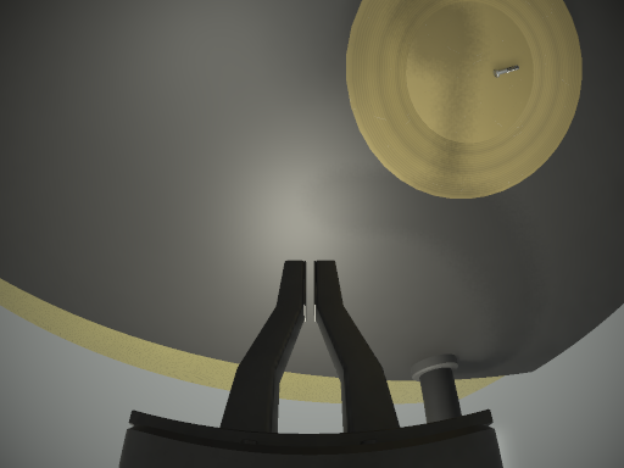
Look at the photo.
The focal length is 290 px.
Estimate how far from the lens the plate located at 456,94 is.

152 millimetres

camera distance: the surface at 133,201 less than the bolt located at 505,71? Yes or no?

No

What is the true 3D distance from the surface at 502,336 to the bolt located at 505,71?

453 millimetres

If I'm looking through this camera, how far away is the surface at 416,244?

247 millimetres

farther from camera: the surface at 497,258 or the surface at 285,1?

The surface at 497,258

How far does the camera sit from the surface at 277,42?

138 millimetres

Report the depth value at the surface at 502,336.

407 millimetres

